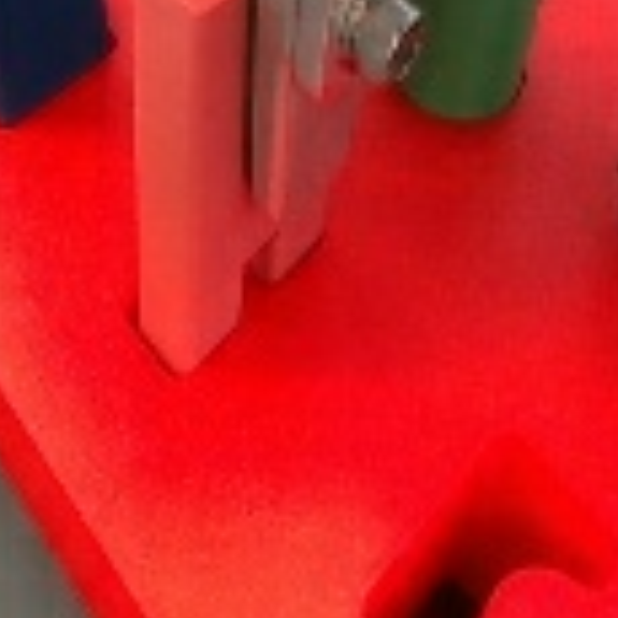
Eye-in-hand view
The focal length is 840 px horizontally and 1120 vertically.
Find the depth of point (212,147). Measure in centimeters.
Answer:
Maybe 13.4 cm.
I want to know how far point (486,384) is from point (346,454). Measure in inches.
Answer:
I get 1.2 in.
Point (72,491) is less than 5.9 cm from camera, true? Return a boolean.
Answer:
False
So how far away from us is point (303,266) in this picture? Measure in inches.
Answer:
I'd estimate 6.9 in.
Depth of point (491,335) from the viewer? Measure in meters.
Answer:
0.171 m, roughly.
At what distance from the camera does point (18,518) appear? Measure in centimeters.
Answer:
The depth is 19.7 cm.
